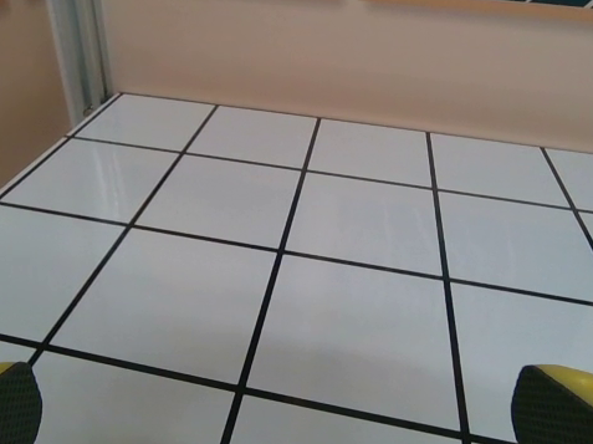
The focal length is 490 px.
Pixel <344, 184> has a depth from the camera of 37.5 cm.
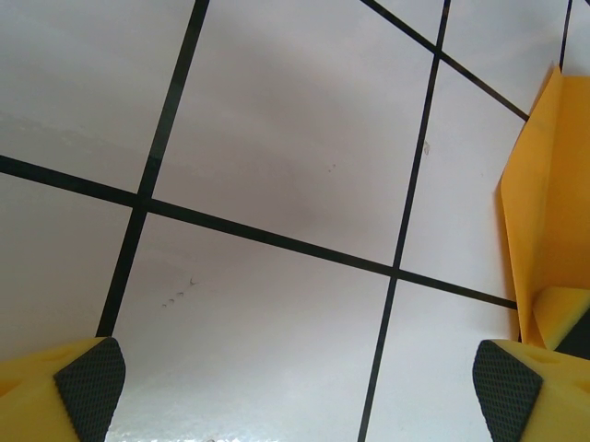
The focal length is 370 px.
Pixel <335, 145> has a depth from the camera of 13.4 cm.
